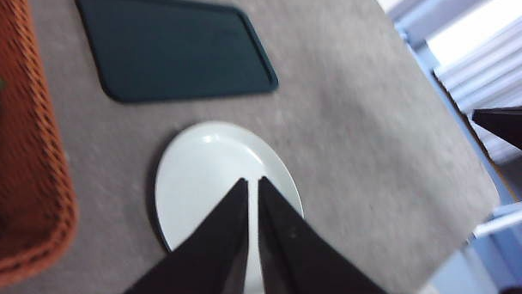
If the gripper were to line up with the plate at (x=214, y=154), would it shift left or right? Return JSON.

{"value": "left"}

my fingertips and the basket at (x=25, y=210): how far apart in inches? Return JSON.

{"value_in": 8.9}

